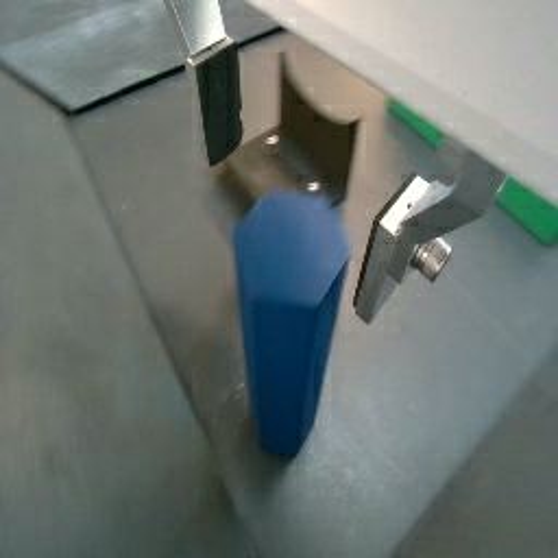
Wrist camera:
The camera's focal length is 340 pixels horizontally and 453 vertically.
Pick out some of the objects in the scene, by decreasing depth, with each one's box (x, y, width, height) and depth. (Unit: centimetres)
- dark metal plate: [0, 0, 277, 111], 44.6 cm
- brown metal bracket: [227, 54, 133, 151], 38.6 cm
- green strip: [388, 100, 170, 144], 34.0 cm
- blue hexagonal block: [233, 192, 118, 264], 14.1 cm

